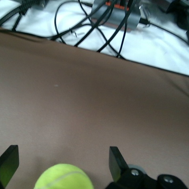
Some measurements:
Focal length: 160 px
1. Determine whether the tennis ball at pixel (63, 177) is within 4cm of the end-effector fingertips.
yes
